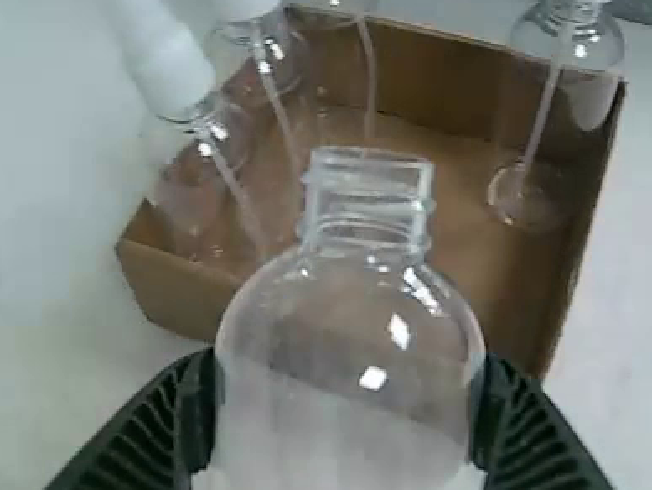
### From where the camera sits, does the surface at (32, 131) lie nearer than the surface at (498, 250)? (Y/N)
N

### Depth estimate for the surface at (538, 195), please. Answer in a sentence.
In this image, the depth of the surface at (538, 195) is roughly 0.338 meters.

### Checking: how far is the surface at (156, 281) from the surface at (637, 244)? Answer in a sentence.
The estimated distance from the surface at (637, 244) to the surface at (156, 281) is 0.214 meters.

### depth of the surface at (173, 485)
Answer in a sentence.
The distance from the camera to the surface at (173, 485) is 0.104 meters.

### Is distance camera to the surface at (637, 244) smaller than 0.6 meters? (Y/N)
Y

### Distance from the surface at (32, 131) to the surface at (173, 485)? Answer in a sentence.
The Euclidean distance from the surface at (173, 485) to the surface at (32, 131) measures 0.339 meters.

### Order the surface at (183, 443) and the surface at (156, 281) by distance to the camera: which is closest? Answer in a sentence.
Between the surface at (183, 443) and the surface at (156, 281), the one closer to the camera is the surface at (183, 443).

